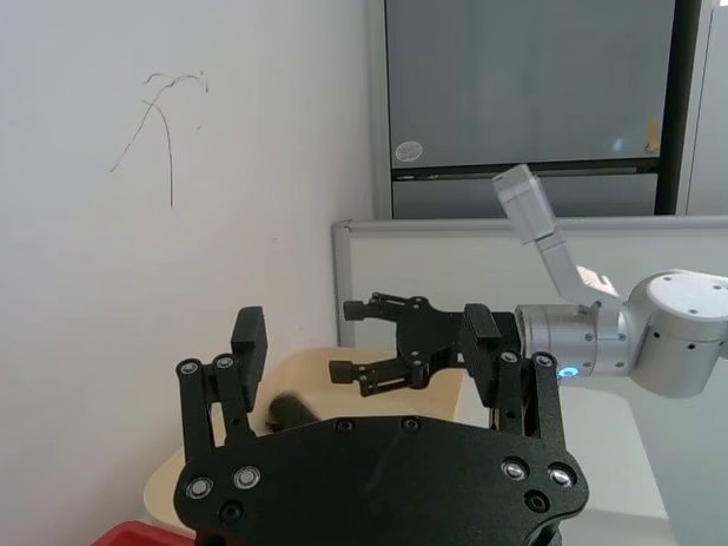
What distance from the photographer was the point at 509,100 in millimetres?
1164

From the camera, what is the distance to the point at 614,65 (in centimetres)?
106.9

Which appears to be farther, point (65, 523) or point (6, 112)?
point (65, 523)

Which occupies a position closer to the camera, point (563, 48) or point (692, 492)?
point (692, 492)

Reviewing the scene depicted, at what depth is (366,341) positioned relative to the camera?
3.427ft

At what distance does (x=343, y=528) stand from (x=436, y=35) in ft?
4.225

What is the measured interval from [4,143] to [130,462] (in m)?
0.328

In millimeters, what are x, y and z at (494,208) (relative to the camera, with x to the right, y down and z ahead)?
(343, -171, 1228)

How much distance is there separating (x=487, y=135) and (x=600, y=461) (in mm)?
843

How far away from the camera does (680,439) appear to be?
858mm

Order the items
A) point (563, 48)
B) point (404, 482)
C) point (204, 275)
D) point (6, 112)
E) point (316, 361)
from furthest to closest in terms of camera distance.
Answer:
point (563, 48), point (316, 361), point (204, 275), point (6, 112), point (404, 482)

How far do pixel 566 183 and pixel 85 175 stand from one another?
3.522 feet

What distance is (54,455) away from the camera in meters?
0.390

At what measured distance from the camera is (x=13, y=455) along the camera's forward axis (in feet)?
1.168

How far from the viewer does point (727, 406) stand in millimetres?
827

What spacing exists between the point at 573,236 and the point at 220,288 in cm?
64.7

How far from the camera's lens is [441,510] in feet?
0.318

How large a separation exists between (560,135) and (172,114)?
3.130 feet

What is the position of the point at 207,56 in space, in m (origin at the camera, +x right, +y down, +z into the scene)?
(-0.189, -0.262, 0.557)

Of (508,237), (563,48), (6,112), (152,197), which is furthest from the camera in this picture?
(563,48)

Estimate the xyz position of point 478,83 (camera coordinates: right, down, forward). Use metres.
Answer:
(0.291, -0.480, 1.178)

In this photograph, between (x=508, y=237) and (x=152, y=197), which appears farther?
(x=508, y=237)

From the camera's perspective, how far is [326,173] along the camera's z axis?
962 millimetres
